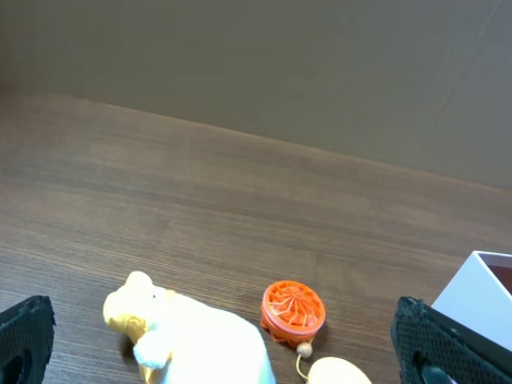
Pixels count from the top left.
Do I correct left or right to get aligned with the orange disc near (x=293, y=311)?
Right
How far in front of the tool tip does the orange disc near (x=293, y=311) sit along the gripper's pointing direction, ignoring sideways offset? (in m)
0.141m
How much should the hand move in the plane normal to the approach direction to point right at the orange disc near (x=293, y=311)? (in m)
Right: 0.055m / down: 0.142m
